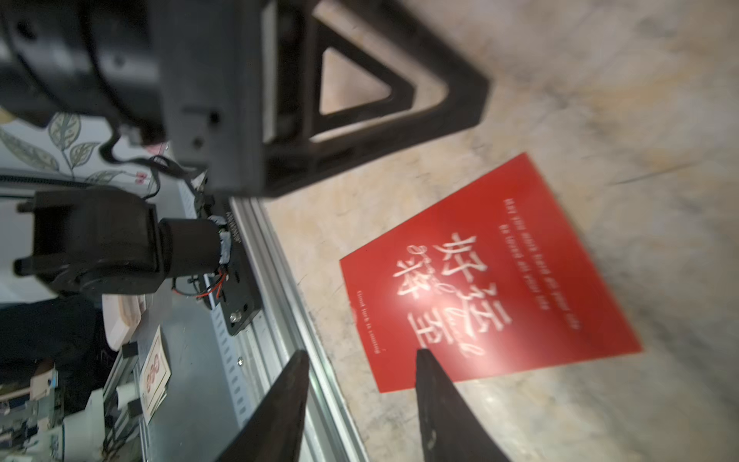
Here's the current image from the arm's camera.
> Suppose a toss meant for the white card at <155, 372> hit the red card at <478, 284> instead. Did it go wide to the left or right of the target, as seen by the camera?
Right.
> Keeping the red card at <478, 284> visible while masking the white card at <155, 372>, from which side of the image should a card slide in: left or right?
Left.
